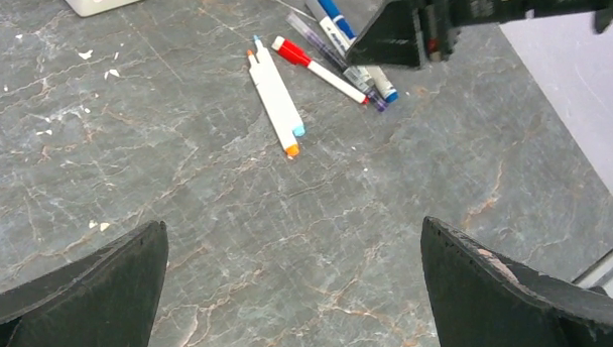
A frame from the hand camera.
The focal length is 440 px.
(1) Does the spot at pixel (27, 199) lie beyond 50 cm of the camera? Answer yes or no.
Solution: no
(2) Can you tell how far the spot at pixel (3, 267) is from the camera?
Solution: 25.3 cm.
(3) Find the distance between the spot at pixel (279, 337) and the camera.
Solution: Roughly 31.0 cm.
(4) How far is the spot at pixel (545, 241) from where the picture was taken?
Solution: Close to 49.4 cm.
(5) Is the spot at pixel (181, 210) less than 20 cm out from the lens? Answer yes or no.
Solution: no
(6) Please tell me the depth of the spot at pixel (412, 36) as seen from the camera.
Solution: Around 36.8 cm.
